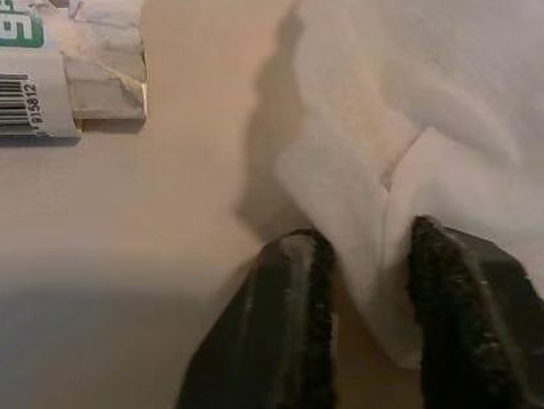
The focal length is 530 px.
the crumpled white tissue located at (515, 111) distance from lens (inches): 4.3
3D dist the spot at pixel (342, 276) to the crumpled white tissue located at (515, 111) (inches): 2.1
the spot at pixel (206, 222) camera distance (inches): 4.1
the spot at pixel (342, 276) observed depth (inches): 3.8
